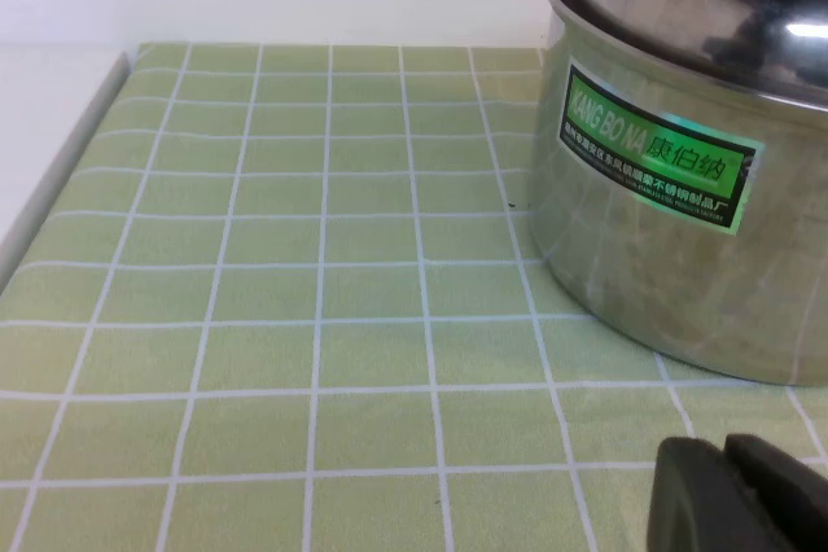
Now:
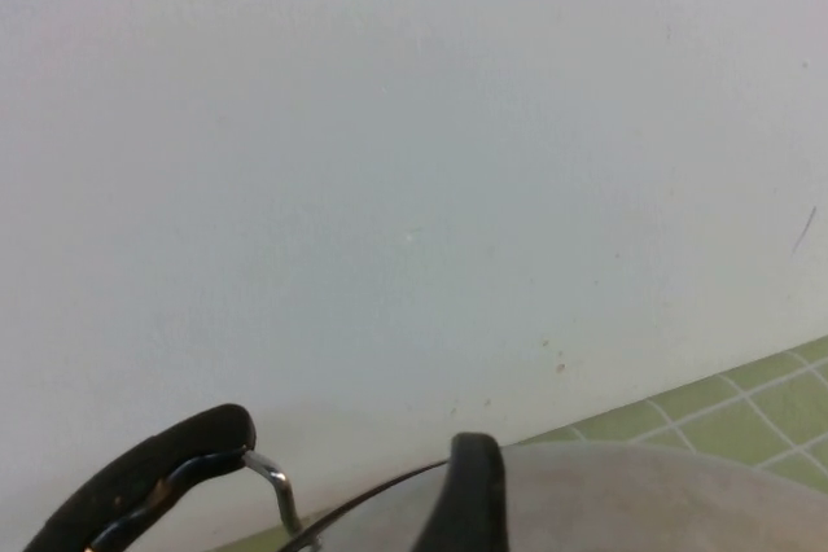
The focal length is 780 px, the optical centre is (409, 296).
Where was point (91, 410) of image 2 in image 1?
out of view
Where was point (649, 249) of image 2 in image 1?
out of view
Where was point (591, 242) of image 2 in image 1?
out of view
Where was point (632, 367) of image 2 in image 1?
out of view
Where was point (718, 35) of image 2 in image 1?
out of view
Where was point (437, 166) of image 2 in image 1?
out of view
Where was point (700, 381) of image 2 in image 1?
out of view
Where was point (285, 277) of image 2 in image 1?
out of view
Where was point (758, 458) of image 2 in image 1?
out of view
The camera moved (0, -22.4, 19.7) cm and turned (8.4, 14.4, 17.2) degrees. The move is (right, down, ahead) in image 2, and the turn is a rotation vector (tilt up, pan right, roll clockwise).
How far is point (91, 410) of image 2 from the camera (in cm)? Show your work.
Same point in image 1: out of view, so can't triangulate
Estimated depth ≈ 32.4 cm
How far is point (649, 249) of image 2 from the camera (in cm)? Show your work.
Same point in image 1: out of view, so can't triangulate
Estimated depth ≈ 39.1 cm
